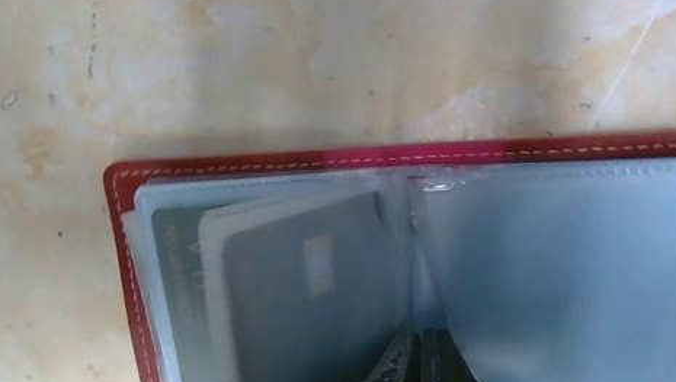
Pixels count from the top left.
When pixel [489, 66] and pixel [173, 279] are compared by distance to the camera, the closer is pixel [489, 66].
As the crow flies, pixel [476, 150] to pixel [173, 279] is 8.1 cm.
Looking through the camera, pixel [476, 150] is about 13.9 cm away.
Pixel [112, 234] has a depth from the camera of 17.8 cm.
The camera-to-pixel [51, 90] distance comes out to 17.7 cm.
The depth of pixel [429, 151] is 14.3 cm.
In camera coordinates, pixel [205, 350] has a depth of 16.0 cm.
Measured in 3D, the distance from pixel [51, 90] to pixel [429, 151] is 10.0 cm.
